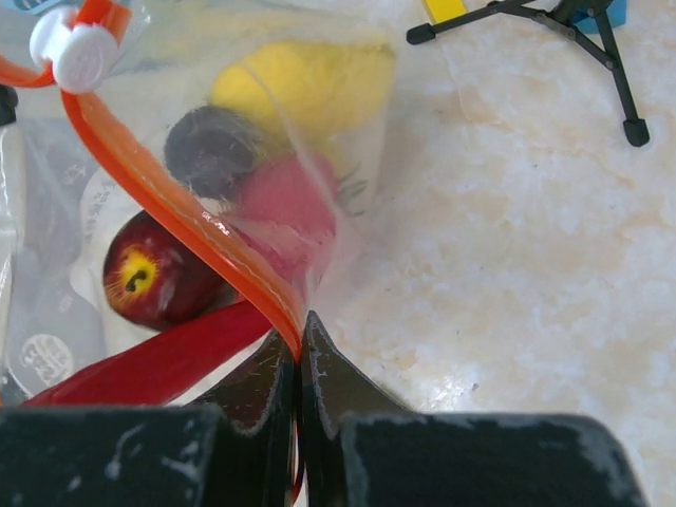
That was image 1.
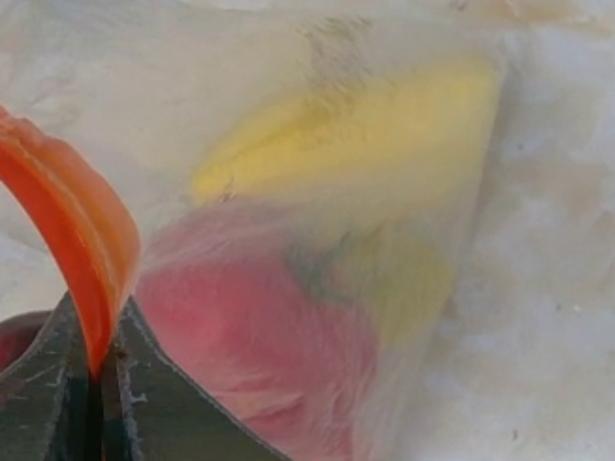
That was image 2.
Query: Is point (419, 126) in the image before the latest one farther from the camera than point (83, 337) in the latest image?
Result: yes
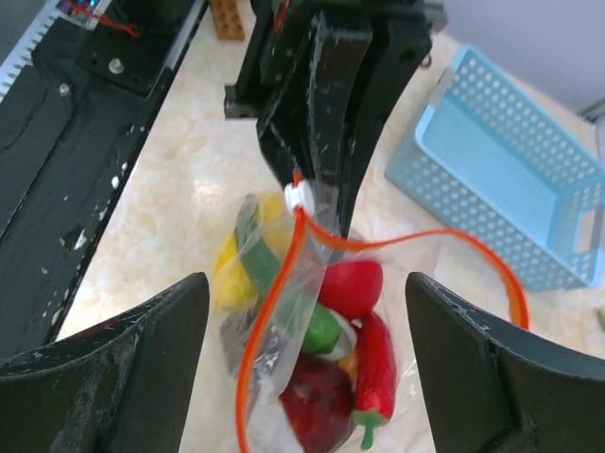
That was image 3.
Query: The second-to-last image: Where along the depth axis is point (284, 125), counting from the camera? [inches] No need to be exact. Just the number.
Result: 14
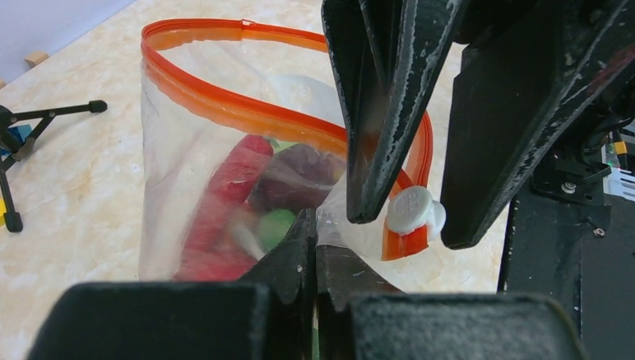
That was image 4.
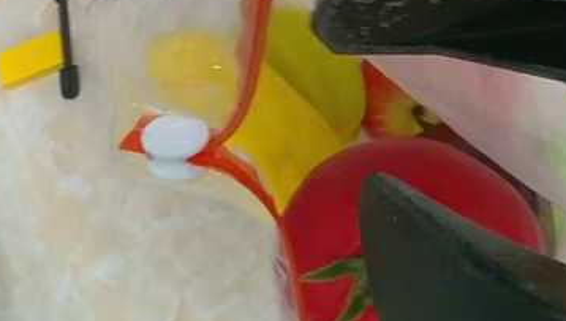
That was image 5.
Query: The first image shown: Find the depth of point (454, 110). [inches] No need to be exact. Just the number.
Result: 15
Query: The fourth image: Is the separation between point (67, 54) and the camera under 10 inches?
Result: no
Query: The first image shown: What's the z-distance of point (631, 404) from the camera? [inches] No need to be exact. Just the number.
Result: 14
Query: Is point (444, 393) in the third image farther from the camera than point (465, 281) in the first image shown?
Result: no
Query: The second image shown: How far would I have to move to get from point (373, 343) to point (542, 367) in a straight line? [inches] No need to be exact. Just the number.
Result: 3
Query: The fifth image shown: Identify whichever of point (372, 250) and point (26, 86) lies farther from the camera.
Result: point (26, 86)
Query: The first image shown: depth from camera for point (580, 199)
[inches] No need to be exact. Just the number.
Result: 14
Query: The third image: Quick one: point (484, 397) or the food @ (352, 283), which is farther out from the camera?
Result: food @ (352, 283)
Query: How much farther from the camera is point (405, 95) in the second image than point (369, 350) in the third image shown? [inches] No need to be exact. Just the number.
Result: 2
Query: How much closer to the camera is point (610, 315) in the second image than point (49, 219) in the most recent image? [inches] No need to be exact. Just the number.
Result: 3
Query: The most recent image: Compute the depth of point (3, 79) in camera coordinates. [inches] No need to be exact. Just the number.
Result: 17
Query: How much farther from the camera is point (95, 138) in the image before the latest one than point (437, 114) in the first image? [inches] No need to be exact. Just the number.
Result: 3
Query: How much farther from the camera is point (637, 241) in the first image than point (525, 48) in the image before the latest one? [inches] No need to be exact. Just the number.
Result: 11
